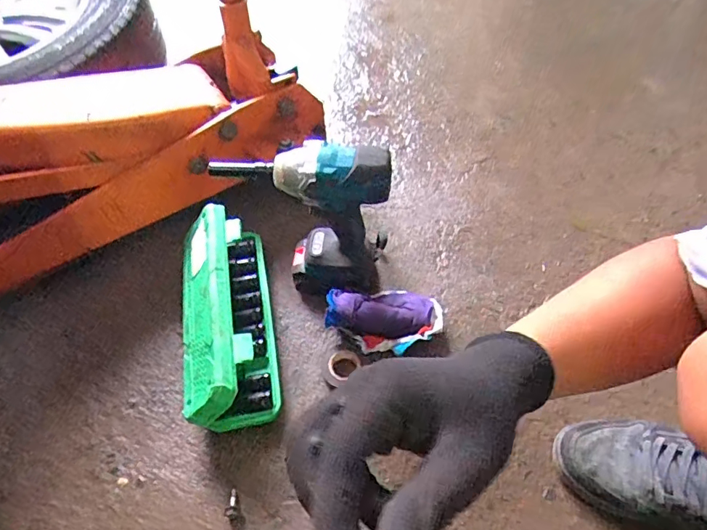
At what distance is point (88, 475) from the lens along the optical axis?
57.7 cm

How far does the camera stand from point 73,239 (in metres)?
0.71

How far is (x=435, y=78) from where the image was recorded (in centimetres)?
99.7

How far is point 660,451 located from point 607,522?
95 millimetres

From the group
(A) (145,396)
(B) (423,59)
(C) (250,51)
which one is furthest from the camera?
(B) (423,59)

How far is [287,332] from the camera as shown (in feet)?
2.21

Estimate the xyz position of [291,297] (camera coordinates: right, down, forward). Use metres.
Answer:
(-0.089, 0.046, 0.705)

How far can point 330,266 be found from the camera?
2.161ft

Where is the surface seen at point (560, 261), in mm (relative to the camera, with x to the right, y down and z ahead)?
(301, -5, 714)

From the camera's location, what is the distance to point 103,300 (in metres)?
0.73

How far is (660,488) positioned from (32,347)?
2.561 ft

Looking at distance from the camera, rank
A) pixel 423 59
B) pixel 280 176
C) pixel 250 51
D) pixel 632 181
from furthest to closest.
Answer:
1. pixel 423 59
2. pixel 632 181
3. pixel 250 51
4. pixel 280 176

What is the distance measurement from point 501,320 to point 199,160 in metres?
0.49

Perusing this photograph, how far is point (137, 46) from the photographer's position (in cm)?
86.2

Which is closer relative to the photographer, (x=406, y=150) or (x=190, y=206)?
(x=190, y=206)

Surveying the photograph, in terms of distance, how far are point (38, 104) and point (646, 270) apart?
75.1cm

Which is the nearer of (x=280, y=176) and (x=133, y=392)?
(x=280, y=176)

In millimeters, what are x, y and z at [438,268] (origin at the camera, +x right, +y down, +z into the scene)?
(125, 6, 722)

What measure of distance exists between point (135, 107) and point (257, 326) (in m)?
0.38

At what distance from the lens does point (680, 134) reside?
84.7cm

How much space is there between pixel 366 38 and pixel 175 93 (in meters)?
0.49

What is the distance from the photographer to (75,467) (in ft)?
1.91

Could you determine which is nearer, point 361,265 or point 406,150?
point 361,265
